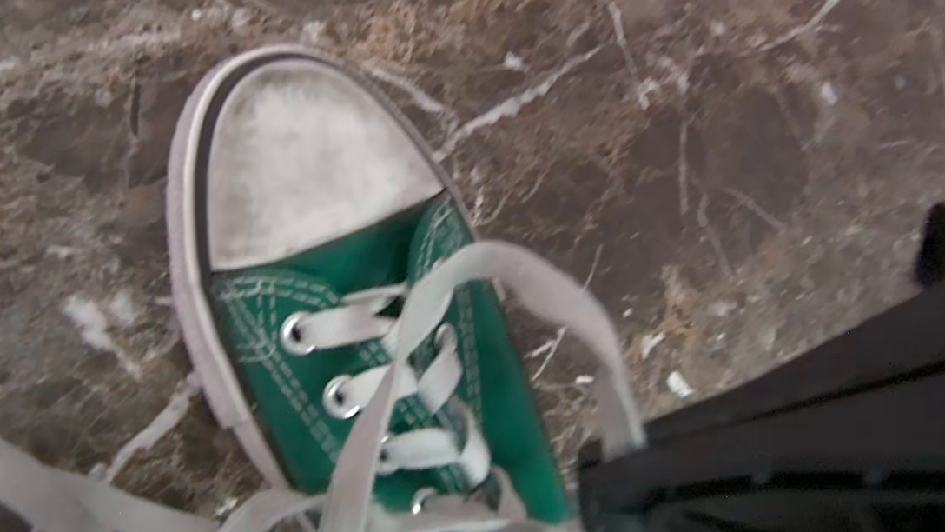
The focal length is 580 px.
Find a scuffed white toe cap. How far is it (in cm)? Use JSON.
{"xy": [320, 164], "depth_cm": 15.2}
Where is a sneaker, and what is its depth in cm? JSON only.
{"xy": [355, 360], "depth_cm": 14.7}
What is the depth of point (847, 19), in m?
0.325
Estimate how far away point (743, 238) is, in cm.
26.2
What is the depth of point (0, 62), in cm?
16.9
